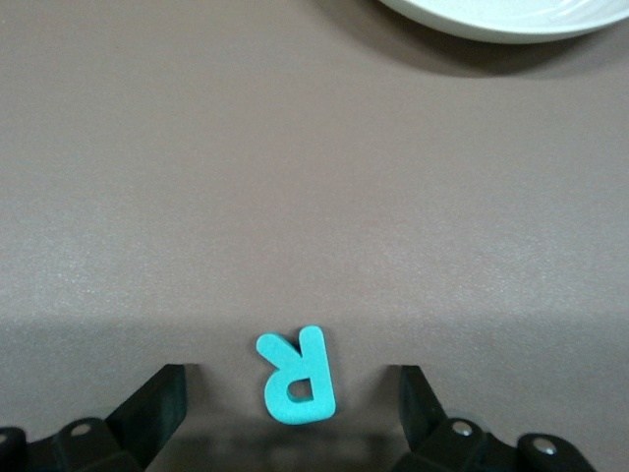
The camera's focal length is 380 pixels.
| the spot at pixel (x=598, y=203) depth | 165 millimeters. |
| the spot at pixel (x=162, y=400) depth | 129 millimeters. |
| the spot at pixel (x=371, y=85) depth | 171 millimeters. |
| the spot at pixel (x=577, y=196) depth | 165 millimeters. |
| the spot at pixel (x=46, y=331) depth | 145 millimeters. |
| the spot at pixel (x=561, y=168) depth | 167 millimeters. |
